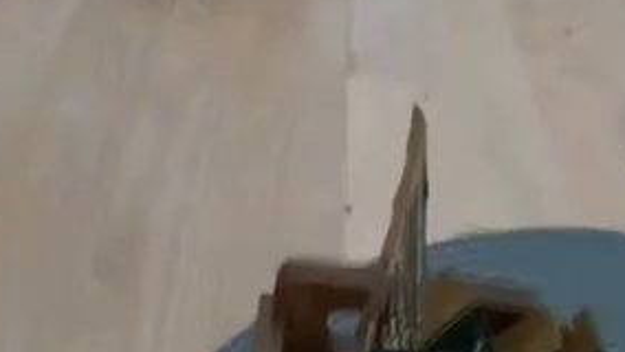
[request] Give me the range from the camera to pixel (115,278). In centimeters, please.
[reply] 25.6 centimeters.
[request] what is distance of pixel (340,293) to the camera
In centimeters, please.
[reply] 18.2 centimeters.
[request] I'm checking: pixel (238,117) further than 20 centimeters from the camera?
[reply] Yep.
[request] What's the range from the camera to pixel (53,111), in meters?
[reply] 0.322 meters.
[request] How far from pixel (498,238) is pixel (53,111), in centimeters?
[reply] 19.9 centimeters.
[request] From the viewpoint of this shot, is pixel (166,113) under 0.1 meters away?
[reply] Nope.
